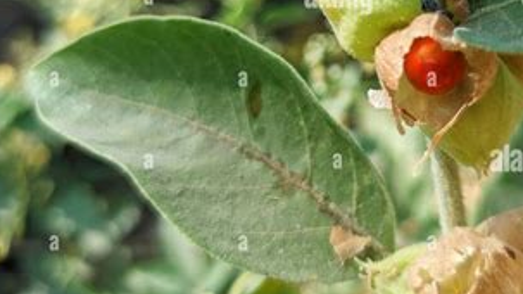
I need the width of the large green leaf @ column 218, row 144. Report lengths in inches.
Approx. 1.0 in.
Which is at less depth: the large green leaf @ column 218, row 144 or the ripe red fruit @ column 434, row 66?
The ripe red fruit.
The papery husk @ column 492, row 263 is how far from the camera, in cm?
Approx. 22.3 cm.
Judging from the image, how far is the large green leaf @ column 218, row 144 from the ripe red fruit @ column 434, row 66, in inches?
Approx. 1.7 in.
